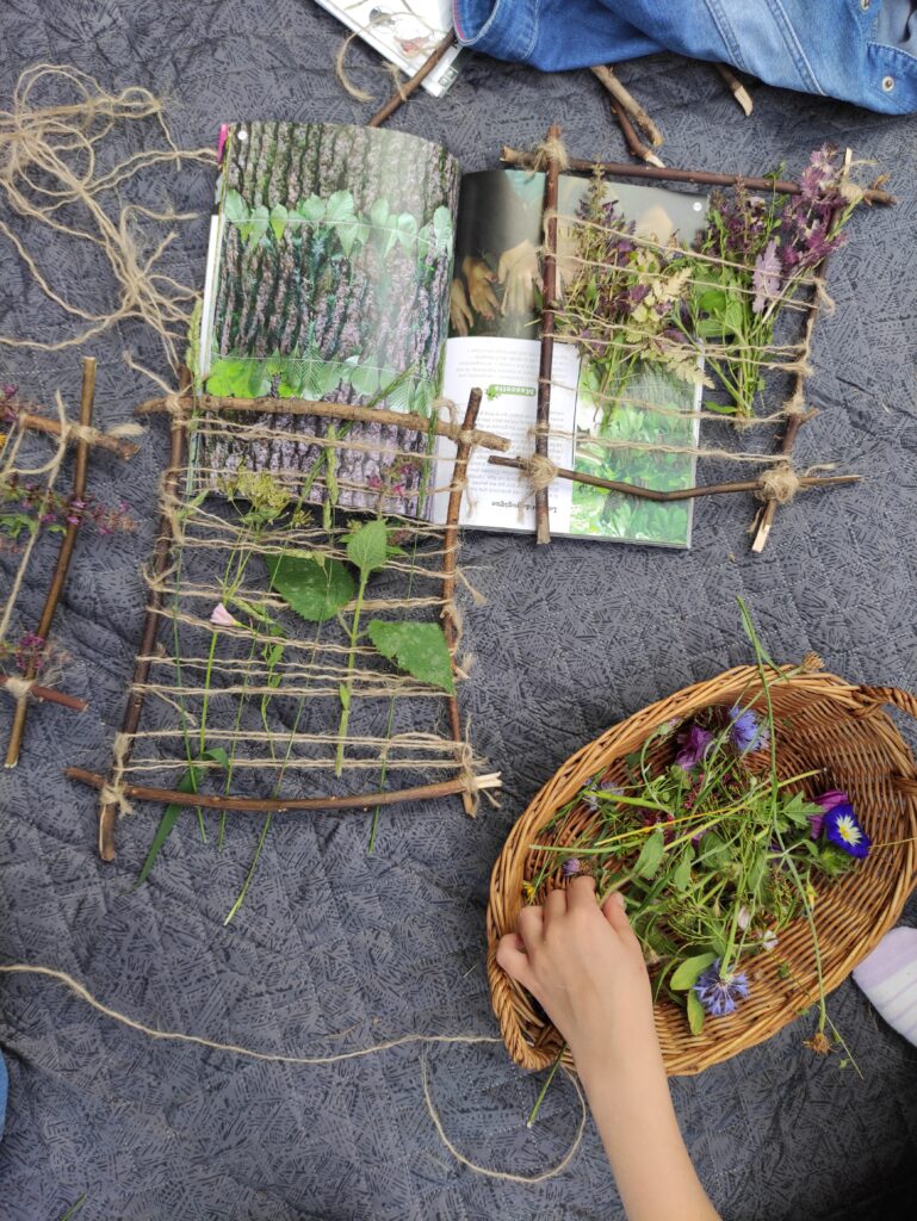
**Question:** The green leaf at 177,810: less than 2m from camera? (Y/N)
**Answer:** Y

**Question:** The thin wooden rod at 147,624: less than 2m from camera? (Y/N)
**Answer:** Y

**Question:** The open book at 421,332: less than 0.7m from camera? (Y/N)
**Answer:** N

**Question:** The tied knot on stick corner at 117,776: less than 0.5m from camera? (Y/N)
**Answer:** N

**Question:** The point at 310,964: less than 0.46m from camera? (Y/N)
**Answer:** N

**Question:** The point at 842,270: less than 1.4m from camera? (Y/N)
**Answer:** Y

